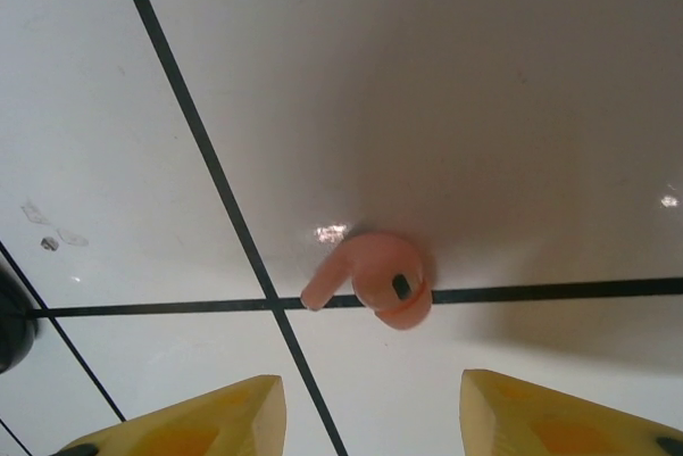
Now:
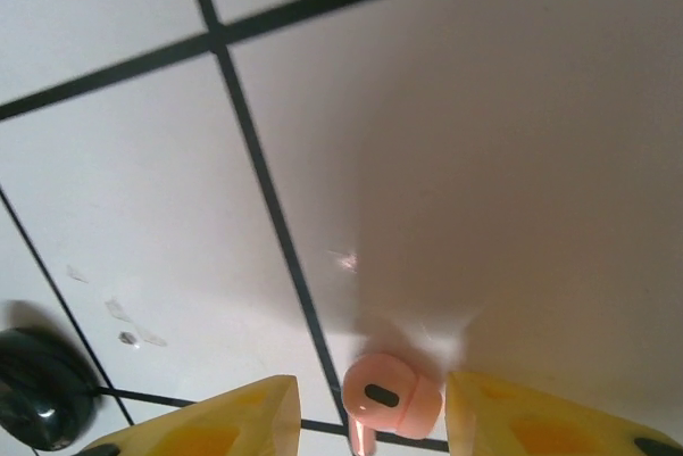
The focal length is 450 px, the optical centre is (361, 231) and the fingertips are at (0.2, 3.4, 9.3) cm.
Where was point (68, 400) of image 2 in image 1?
out of view
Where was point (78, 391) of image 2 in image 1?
[9, 313]
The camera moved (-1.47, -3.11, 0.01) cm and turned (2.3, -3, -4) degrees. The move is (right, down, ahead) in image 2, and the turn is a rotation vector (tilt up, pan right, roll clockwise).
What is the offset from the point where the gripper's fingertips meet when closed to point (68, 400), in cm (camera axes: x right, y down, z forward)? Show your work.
Same point in image 1: out of view, so can't triangulate
Estimated depth ≈ 15.6 cm
Right of the camera ≈ -10.3 cm
Down from the camera ≈ 6.0 cm
From the fingertips = (right, down, depth) - fingertips = (-10.3, 6.0, 15.6) - (0.2, 3.4, 9.3) = (-10.5, 2.6, 6.3) cm
Is that point where the fingertips would close? no
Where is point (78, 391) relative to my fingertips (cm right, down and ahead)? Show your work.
Same point in image 1: (9, 313)
Lens distortion: small
Without the rotation = (9, 313) rotated by (-2.3, 3, 4) degrees = (38, 305)
Parallax in y = 305 - 391 = -86 px
Pixels from centre = 305 - 231 = 74 px
Depth = (focal length × move down - pixels from centre × move ahead) / parallax = (450 × (-3.11) - 74 × 0.01) / (-86) = (-1399.5 - 0.74) / (-86) = -1400.24 / (-86) = 16.3 cm
Right of the camera = (x - centre x) × depth / focal length = (78 - 361) × 16.3 / 450 = -10.3 cm
Down from the camera = (y - centre y) × depth / focal length = (391 - 231) × 16.3 / 450 = 5.8 cm
From the fingertips = (right, down, depth) - fingertips = (-10.3, 5.8, 16.3) - (0.2, 3.4, 9.3) = (-10.5, 2.4, 7.0) cm
Is that point where the fingertips would close? no
